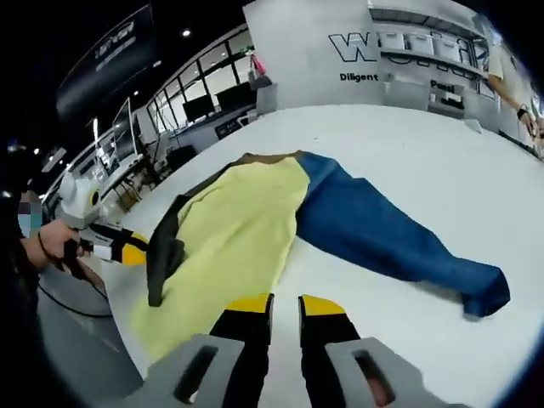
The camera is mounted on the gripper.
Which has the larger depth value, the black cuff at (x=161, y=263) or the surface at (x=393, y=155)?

The surface at (x=393, y=155).

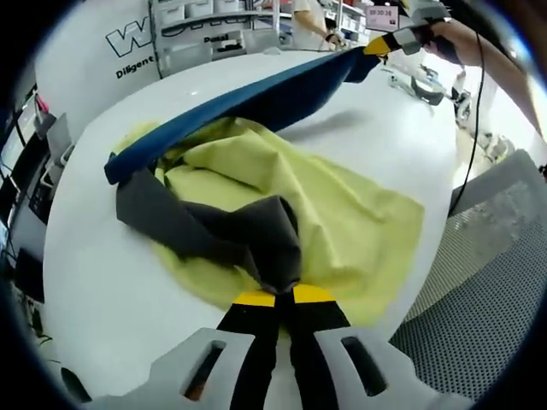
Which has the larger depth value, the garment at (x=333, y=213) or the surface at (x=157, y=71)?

The surface at (x=157, y=71).

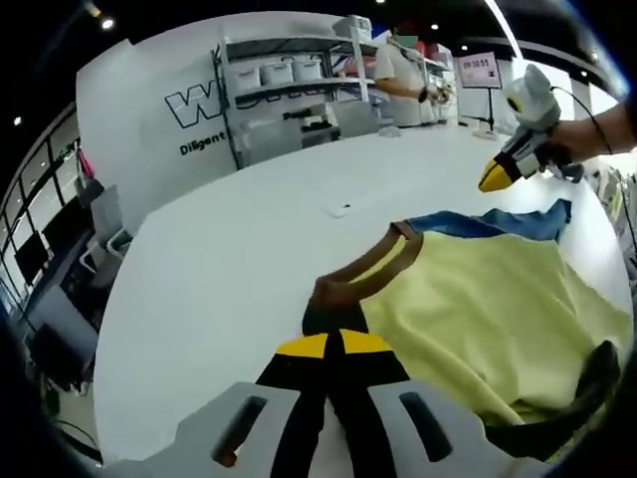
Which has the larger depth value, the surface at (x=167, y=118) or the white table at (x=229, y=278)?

The surface at (x=167, y=118).

